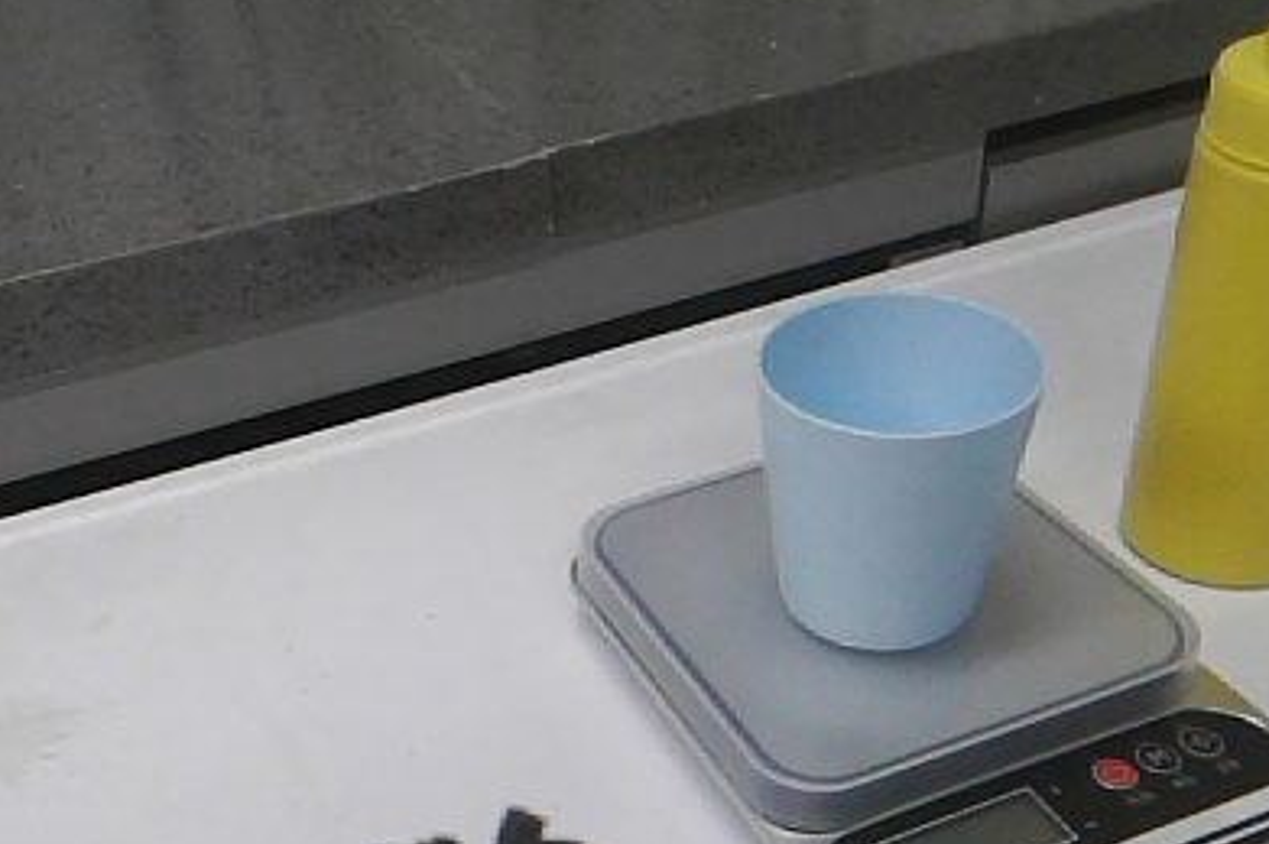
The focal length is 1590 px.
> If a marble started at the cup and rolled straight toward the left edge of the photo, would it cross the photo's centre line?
yes
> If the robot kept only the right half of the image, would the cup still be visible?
yes
